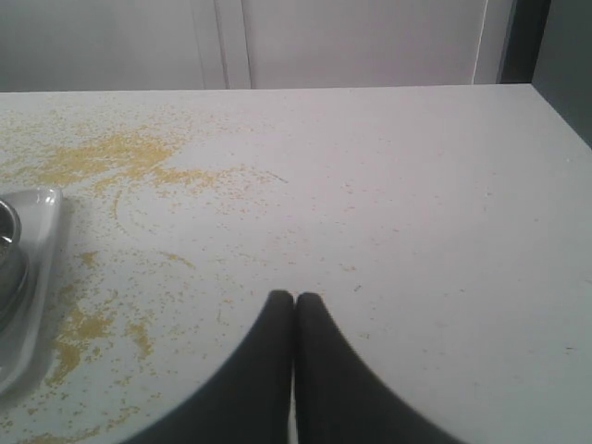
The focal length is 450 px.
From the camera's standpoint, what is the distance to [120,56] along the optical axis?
3.080ft

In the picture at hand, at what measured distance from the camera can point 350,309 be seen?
351mm

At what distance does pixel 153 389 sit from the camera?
1.000 ft

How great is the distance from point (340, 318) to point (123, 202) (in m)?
0.273

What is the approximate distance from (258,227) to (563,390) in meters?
0.272

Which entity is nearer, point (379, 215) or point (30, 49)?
point (379, 215)

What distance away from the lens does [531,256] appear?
389mm

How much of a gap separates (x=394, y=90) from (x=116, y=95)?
43.8 cm

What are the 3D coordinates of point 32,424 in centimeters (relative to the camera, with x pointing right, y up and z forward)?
(-16.5, -14.0, 28.9)

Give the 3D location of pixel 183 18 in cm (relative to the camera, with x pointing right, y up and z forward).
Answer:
(-21.4, 35.4, 88.4)

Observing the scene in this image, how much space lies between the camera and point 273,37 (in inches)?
35.49

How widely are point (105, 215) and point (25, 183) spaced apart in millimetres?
131

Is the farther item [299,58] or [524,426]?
[299,58]

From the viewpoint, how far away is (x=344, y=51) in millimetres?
909

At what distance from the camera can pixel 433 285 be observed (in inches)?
14.50

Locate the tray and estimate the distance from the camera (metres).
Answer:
(37, 278), 0.383 metres

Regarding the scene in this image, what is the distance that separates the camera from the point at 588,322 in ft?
1.087

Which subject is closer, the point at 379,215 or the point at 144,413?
the point at 144,413
